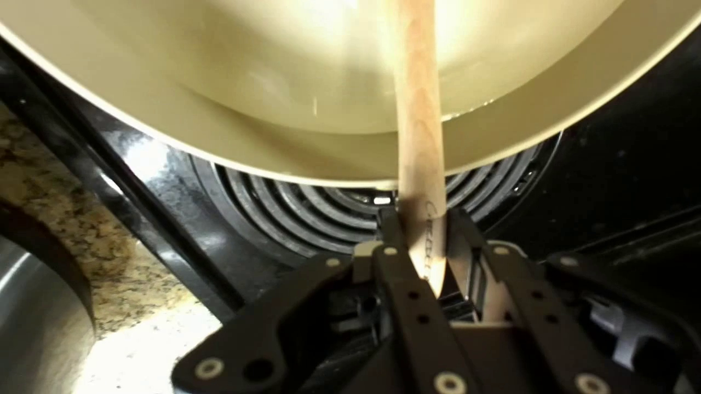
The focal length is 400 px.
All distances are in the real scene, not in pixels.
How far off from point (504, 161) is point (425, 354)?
195 millimetres

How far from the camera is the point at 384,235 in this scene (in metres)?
0.14

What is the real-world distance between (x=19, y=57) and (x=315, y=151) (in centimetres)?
13.9

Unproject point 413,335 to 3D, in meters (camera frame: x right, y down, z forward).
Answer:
(0.012, 0.028, 0.083)

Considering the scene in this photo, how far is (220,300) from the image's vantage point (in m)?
0.28

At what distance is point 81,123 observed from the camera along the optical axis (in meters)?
0.20

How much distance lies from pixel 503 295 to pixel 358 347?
0.831 ft

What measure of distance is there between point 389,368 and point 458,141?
0.411 ft

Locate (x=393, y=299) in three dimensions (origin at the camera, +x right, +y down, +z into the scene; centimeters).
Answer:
(1.0, 2.4, 9.7)

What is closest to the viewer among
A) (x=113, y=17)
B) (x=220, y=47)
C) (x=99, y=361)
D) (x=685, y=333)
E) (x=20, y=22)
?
(x=685, y=333)

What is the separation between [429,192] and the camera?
0.513 feet

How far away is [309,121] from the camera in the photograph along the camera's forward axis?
7.34 inches

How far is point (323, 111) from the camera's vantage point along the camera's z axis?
0.617ft

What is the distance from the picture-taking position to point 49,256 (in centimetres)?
27.4

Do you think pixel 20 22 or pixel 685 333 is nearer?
pixel 685 333

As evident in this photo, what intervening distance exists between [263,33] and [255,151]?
5.3cm

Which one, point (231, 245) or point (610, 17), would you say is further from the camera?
point (231, 245)

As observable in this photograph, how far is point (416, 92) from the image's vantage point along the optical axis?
0.508 feet

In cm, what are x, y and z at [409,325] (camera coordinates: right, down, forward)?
(1.2, 2.8, 8.7)

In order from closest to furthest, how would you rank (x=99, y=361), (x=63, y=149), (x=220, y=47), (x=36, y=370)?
(x=220, y=47) → (x=63, y=149) → (x=36, y=370) → (x=99, y=361)

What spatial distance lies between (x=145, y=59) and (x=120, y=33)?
1.2 centimetres

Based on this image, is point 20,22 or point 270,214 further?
point 270,214

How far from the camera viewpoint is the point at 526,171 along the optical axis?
26.6cm
